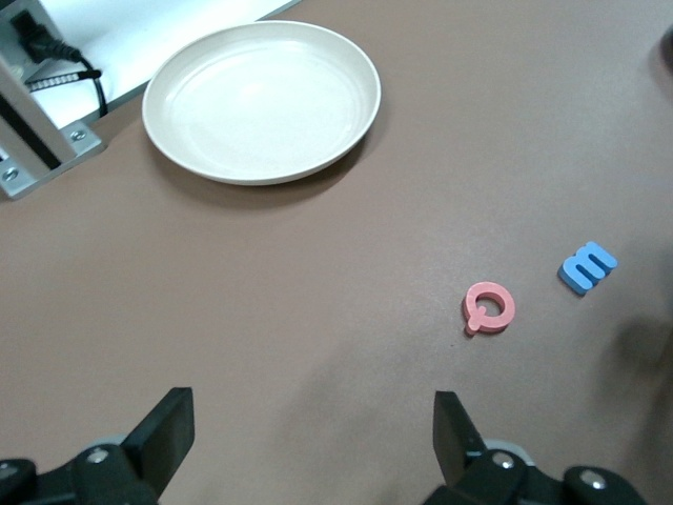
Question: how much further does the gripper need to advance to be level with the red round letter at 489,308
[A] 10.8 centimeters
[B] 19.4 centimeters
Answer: [A]

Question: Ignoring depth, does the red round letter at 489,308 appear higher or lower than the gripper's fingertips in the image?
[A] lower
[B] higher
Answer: [B]

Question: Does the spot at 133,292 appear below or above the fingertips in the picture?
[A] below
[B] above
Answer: [B]

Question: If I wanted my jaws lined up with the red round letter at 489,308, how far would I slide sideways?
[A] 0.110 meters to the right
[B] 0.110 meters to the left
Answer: [A]

